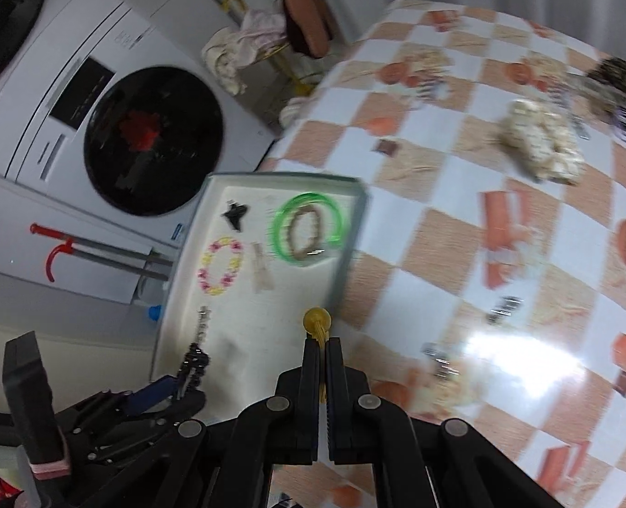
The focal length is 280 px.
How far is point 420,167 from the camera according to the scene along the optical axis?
10.51 inches

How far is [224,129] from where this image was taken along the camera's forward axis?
3.038 ft

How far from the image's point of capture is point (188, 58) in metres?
0.684

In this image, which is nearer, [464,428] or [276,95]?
[464,428]

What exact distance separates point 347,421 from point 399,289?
18.8 cm

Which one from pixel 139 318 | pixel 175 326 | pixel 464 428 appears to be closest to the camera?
pixel 464 428

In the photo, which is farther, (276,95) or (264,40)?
(276,95)

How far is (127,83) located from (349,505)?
3.277ft

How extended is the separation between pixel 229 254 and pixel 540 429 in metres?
0.378

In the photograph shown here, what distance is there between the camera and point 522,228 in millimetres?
206

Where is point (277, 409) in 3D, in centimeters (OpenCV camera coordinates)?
(-1.1, 4.5, 7.2)

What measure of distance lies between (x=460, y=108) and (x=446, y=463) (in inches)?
13.35

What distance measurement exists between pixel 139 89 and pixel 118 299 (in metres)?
0.715

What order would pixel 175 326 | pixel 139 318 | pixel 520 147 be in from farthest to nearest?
pixel 139 318 → pixel 175 326 → pixel 520 147

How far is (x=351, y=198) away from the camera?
283 mm

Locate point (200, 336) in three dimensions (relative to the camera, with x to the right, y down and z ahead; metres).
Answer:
(-0.141, 0.100, 0.321)

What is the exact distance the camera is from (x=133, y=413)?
0.174 m

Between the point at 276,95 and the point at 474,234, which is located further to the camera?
the point at 276,95

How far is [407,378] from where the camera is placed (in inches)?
8.52

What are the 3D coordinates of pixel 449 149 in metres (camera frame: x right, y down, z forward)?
(0.142, -0.113, 0.258)

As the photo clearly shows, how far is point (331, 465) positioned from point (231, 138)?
1.042 metres

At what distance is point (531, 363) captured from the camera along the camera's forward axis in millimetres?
171

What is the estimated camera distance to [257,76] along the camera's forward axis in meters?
1.146
